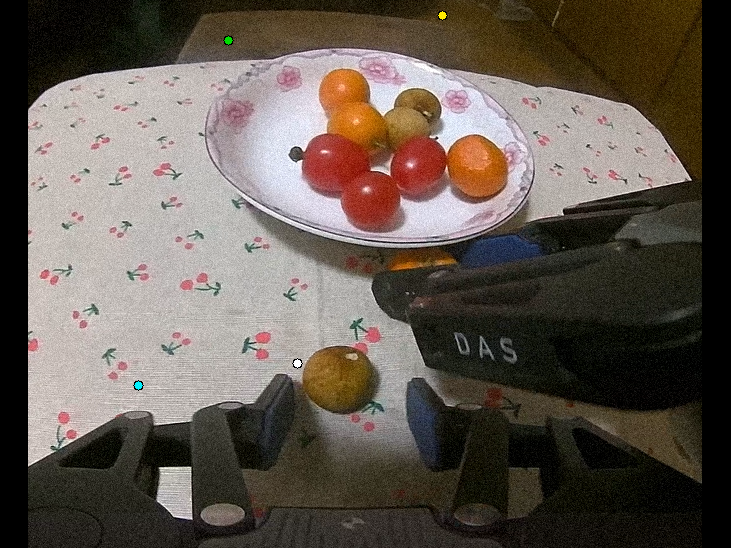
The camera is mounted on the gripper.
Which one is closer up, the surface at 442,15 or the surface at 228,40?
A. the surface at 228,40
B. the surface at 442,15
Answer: A. the surface at 228,40
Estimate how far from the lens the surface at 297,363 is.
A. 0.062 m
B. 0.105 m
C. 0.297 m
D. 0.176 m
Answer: D. 0.176 m
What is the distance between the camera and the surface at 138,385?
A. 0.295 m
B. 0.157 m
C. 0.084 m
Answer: B. 0.157 m
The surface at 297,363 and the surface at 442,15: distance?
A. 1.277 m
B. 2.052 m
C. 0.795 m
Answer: A. 1.277 m
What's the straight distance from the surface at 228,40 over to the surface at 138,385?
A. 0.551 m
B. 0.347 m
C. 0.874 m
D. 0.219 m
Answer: B. 0.347 m
